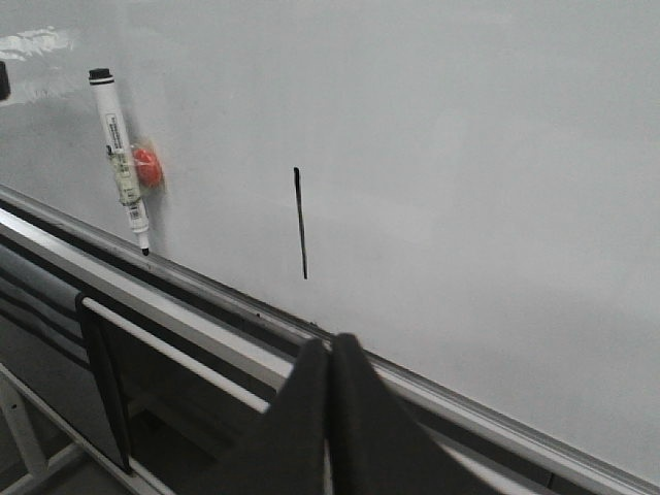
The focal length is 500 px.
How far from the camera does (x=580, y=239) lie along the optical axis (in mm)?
207

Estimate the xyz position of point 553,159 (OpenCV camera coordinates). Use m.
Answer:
(0.086, -0.031, 0.201)

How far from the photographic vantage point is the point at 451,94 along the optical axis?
0.21 meters

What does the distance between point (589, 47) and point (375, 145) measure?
9.9cm

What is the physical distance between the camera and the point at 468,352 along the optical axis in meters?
0.26

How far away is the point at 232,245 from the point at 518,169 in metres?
0.20

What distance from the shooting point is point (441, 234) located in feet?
0.80

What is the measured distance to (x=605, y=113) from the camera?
184mm

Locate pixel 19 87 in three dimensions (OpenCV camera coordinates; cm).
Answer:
(-27.8, -13.2, 44.9)

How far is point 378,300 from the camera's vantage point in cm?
28.7

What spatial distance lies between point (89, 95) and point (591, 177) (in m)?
0.35

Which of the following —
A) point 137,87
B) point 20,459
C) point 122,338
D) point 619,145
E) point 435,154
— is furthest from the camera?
point 20,459

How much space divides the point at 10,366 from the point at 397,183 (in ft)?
2.82

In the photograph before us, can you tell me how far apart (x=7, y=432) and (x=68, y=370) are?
1.867 feet

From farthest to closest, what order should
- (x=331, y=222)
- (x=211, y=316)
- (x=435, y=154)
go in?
1. (x=211, y=316)
2. (x=331, y=222)
3. (x=435, y=154)

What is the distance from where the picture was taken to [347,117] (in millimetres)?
251

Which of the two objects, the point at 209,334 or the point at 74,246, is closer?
the point at 209,334

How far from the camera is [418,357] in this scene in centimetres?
28.6

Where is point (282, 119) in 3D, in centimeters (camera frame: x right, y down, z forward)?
(-2.9, -6.4, 27.7)

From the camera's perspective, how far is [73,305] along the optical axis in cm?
56.8

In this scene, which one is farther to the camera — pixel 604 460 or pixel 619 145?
pixel 604 460

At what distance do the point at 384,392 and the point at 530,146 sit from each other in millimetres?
151

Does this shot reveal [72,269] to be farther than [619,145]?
Yes
